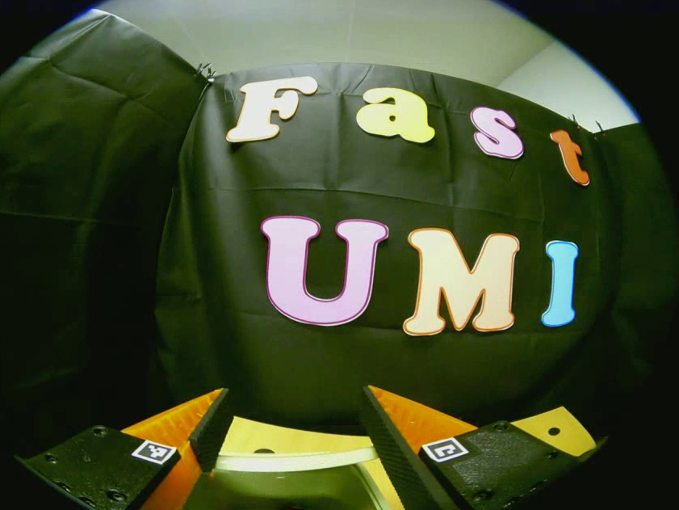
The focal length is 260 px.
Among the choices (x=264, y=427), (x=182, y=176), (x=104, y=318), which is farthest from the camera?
(x=182, y=176)

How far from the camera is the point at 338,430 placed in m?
0.636

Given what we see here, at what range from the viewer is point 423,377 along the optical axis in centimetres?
62.2

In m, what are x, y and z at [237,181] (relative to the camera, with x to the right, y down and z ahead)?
(-0.278, -0.240, 0.651)

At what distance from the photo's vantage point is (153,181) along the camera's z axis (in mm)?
558

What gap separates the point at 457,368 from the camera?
2.016 ft

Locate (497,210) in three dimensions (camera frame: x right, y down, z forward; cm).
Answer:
(45.4, -14.4, 61.5)

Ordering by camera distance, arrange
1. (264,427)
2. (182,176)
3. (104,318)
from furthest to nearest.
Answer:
(182,176), (264,427), (104,318)

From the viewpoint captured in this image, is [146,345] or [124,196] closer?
[124,196]

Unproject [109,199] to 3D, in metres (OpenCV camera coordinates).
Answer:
(-0.528, -0.162, 0.405)

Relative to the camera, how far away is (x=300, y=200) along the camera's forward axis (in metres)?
0.637

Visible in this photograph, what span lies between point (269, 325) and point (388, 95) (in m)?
0.868

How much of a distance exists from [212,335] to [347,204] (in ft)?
1.928

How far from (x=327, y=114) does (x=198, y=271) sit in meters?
0.662

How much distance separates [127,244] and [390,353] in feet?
2.542

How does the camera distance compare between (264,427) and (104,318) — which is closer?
(104,318)

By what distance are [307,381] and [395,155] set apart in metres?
0.752

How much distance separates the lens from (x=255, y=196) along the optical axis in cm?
64.6

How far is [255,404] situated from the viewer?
2.139ft

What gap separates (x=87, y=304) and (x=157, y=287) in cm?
28.2

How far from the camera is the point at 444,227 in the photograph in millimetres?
621

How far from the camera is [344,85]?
66.5 centimetres
